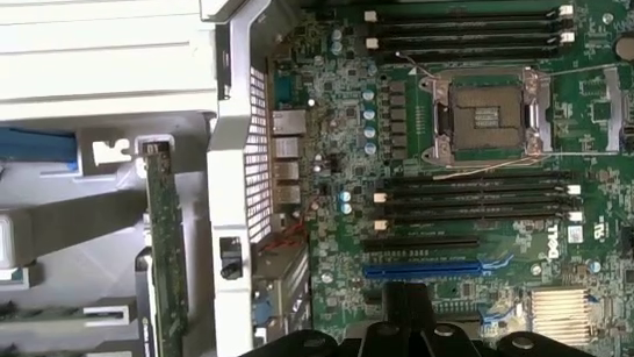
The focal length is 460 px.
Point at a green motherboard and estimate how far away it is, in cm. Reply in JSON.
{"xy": [478, 159], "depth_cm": 35.6}
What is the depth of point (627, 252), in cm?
35.7
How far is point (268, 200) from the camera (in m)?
0.320
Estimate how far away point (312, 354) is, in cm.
9.6
